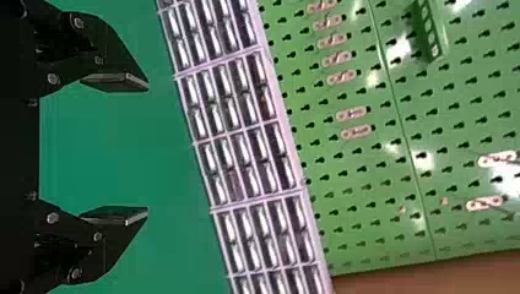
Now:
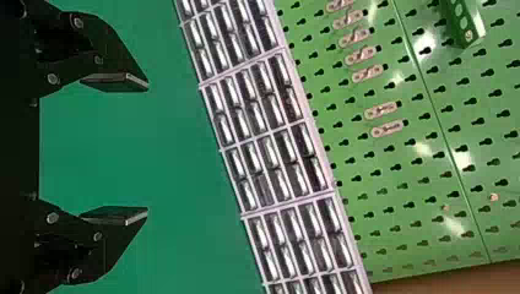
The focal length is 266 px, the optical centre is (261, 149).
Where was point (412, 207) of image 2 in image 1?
[373, 207]
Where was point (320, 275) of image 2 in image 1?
[284, 268]
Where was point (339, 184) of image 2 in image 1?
[308, 182]
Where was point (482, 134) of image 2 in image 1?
[440, 143]
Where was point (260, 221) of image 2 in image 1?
[229, 215]
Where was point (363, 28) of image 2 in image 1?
[341, 33]
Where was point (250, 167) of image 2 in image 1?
[222, 162]
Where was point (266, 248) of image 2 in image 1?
[234, 241]
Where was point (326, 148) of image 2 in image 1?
[298, 147]
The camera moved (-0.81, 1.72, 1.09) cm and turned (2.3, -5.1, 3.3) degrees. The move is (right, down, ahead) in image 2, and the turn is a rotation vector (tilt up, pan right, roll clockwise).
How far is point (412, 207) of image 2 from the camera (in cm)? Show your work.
In image 1: (373, 207)
Lens distortion: small
Without the rotation = (373, 207) rotated by (-2.3, 5.1, -3.3) degrees = (407, 213)
Parallax in y = 213 - 207 = 6 px, too small to triangulate
Depth by eye ≈ 65.1 cm
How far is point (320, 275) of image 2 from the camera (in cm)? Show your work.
In image 1: (284, 268)
Lens distortion: small
Without the rotation = (284, 268) rotated by (-2.3, 5.1, -3.3) degrees = (316, 280)
Parallax in y = 280 - 275 = 5 px, too small to triangulate
Depth by eye ≈ 56.9 cm
